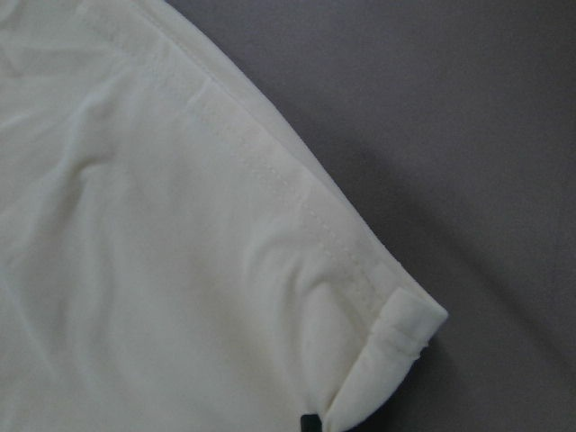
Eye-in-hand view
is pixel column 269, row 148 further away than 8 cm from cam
yes
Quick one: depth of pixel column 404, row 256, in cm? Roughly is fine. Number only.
19
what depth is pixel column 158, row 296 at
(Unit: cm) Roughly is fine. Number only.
20
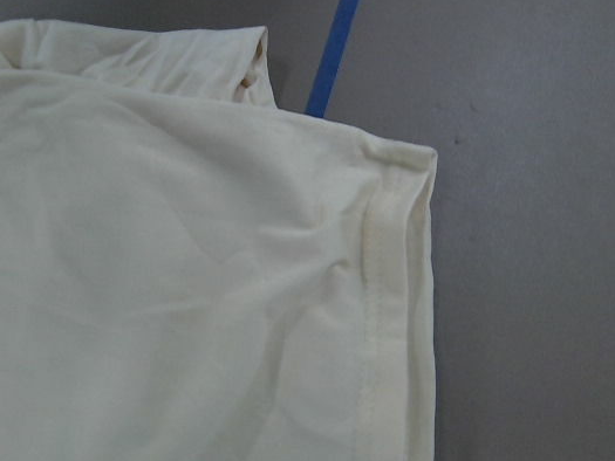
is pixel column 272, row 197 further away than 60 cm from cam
no
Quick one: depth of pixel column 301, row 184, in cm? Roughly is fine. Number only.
26
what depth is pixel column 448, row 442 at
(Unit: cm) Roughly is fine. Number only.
24
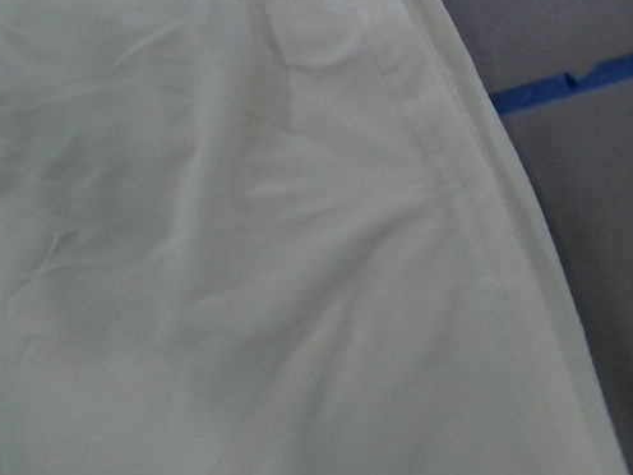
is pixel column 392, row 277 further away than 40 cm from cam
no
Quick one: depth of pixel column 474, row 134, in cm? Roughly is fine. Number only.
23
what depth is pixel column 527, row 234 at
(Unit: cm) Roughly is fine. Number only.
23
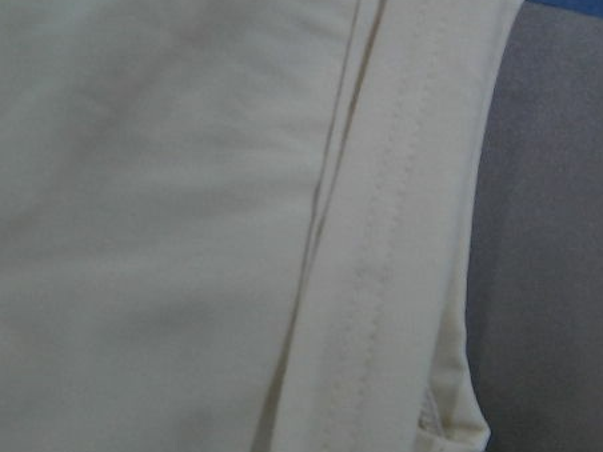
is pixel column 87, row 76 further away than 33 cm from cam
no
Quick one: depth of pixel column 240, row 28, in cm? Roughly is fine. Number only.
18
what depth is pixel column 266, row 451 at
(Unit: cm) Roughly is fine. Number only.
16
